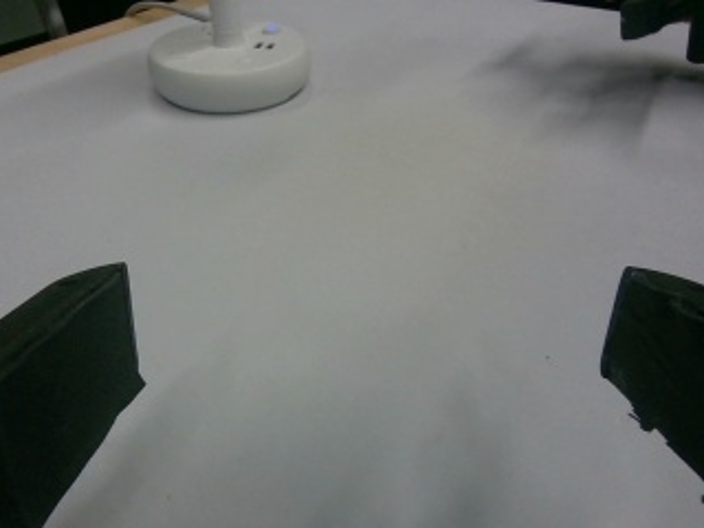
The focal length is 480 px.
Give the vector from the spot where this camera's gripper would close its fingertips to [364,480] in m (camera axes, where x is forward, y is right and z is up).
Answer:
(0.034, 0.001, -0.060)

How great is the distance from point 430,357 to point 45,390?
0.462 feet

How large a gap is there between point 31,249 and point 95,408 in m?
0.18

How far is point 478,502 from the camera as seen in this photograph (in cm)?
14.5

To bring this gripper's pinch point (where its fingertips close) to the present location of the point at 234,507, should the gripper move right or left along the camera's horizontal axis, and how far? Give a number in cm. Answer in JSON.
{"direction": "left", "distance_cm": 3.8}

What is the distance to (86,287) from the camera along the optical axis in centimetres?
7.7

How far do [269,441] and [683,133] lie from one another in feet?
1.08

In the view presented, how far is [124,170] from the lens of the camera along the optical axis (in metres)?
0.27

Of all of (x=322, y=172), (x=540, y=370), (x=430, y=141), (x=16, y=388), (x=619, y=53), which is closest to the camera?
(x=16, y=388)

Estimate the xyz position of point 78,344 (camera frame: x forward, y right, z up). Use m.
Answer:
(0.071, -0.042, -0.012)

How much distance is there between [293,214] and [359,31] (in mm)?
292

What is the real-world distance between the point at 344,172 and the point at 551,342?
0.14 meters

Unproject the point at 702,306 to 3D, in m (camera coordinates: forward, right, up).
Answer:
(0.074, 0.052, -0.006)

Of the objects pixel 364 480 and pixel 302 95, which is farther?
pixel 302 95

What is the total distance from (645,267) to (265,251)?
6.93 inches

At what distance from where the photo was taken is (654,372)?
0.08m

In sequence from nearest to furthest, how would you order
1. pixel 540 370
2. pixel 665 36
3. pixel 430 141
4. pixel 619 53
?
1. pixel 540 370
2. pixel 430 141
3. pixel 619 53
4. pixel 665 36

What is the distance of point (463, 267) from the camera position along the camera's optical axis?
22.2 centimetres

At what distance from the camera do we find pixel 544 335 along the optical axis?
0.19 metres

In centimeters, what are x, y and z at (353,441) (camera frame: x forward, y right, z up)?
(15.7, 0.0, -5.8)

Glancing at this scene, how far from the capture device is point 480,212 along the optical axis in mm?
253

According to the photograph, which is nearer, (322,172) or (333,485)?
(333,485)

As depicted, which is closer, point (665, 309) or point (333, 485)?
point (665, 309)

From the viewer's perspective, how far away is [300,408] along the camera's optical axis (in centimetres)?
16.5

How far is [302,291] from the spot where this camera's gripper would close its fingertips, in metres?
0.10

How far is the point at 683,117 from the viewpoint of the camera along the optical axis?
34.1cm

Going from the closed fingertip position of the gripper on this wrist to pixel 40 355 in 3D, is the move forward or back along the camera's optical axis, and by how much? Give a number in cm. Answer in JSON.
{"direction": "back", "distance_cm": 5.0}
